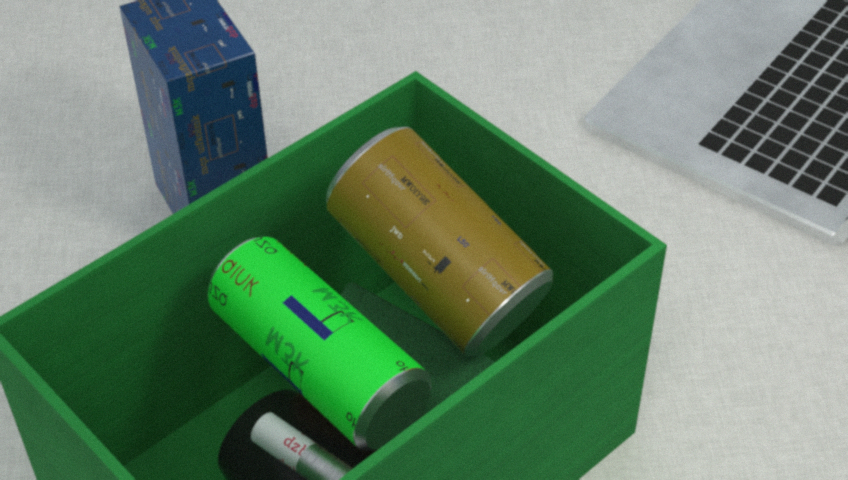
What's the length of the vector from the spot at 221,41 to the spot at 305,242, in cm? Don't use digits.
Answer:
fourteen centimetres
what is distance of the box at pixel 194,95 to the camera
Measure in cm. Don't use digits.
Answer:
eighty-eight centimetres
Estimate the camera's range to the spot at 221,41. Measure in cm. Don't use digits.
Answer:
eighty-eight centimetres
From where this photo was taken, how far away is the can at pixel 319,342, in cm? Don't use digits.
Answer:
seventy-three centimetres
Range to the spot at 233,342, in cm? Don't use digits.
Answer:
eighty-six centimetres
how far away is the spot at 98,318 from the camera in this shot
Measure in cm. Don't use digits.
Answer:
seventy-six centimetres
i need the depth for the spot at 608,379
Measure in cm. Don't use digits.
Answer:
seventy-nine centimetres
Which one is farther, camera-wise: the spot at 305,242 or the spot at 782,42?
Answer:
the spot at 782,42
